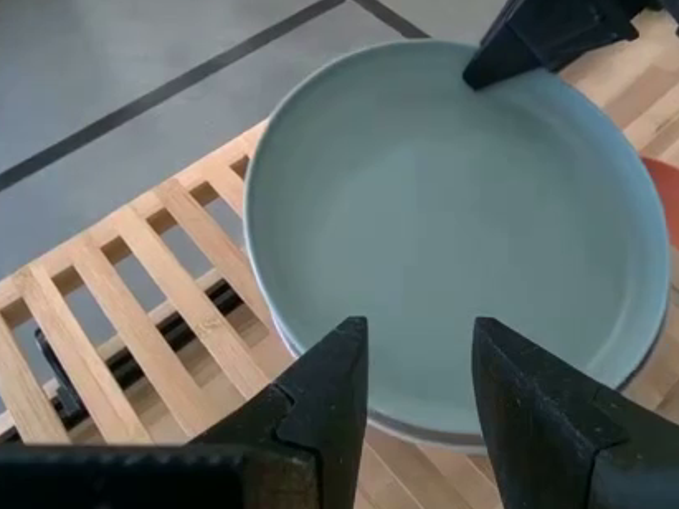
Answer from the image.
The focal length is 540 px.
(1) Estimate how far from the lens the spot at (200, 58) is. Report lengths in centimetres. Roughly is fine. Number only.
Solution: 193
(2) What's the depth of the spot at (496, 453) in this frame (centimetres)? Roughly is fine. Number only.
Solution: 9
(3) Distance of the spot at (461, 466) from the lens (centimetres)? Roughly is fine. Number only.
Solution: 22
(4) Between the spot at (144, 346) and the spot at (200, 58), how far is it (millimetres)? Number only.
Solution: 1878
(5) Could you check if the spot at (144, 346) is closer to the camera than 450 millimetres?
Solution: yes
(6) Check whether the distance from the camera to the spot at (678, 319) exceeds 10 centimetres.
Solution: yes
